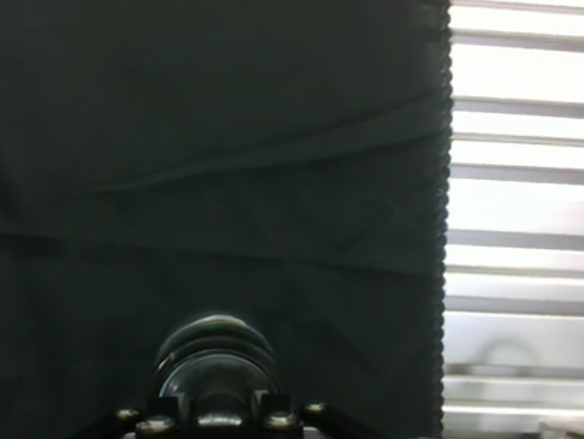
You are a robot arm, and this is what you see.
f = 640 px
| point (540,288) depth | 16.0in |
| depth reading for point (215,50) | 14.8in |
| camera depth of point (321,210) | 15.1in |
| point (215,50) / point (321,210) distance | 4.5in |
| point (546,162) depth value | 16.0in |
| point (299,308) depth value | 15.1in |
